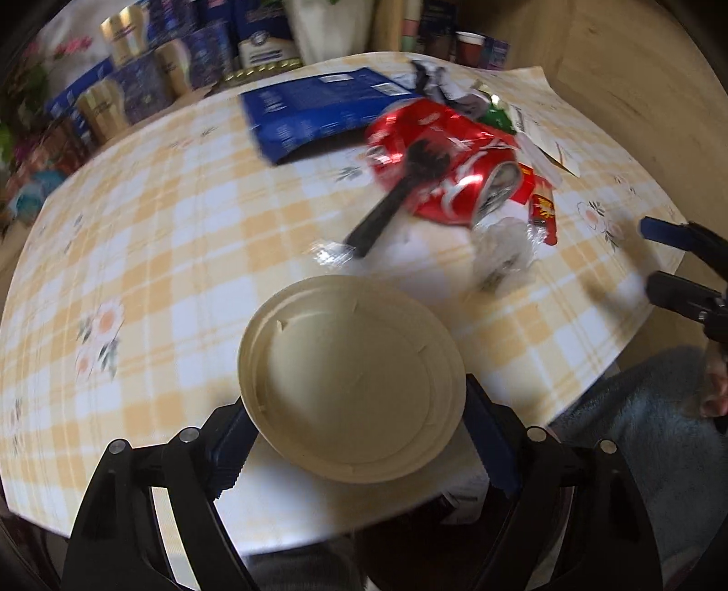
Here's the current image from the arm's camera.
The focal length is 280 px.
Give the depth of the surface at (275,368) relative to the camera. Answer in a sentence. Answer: It's about 3.6 inches away.
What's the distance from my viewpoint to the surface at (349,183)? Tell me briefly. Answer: 7.8 inches.
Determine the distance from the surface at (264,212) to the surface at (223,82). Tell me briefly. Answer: Looks like 22.1 inches.
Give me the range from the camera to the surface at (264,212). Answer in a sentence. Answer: It's roughly 7.1 inches from the lens.
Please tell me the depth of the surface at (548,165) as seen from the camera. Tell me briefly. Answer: Looks like 8.2 inches.
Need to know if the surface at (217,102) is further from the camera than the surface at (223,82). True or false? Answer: false
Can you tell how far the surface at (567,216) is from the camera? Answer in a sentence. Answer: It's 7.8 inches away.
